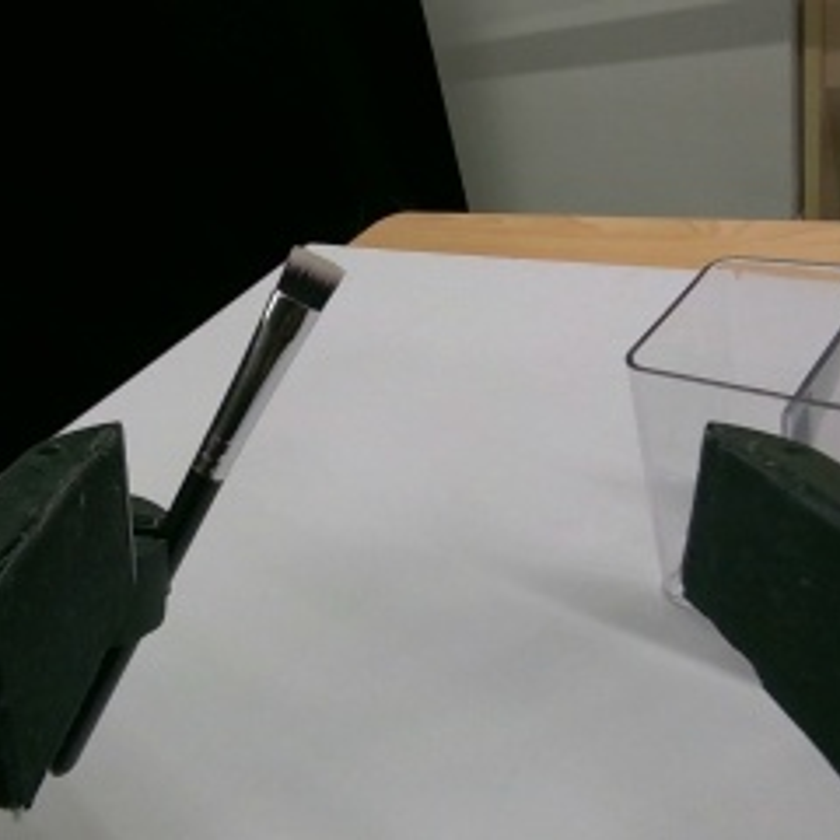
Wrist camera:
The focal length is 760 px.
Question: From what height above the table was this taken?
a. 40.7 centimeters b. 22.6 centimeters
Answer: b.

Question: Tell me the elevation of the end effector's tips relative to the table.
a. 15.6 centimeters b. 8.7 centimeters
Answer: a.

